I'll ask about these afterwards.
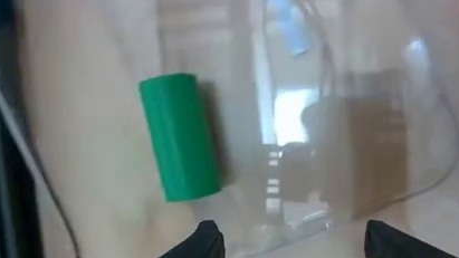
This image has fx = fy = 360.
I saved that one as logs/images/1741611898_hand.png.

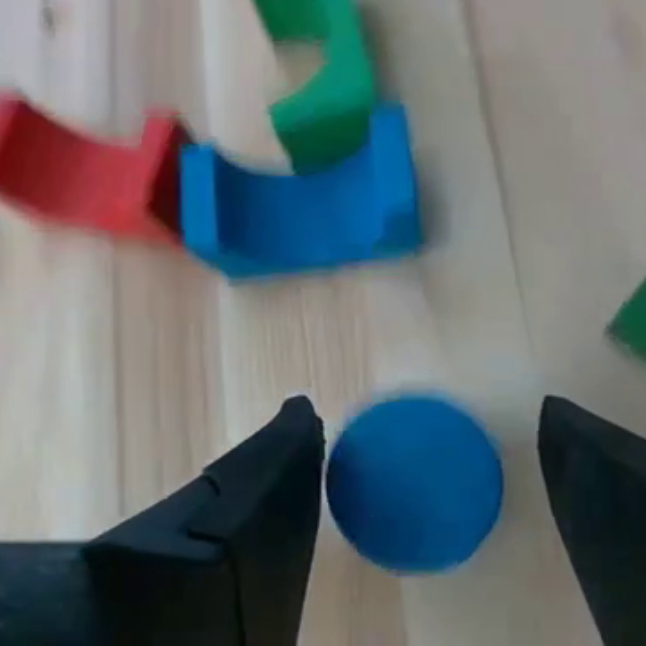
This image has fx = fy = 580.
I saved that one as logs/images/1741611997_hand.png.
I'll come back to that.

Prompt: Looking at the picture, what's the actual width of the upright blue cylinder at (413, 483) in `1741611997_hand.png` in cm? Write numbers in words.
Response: Three centimetres.

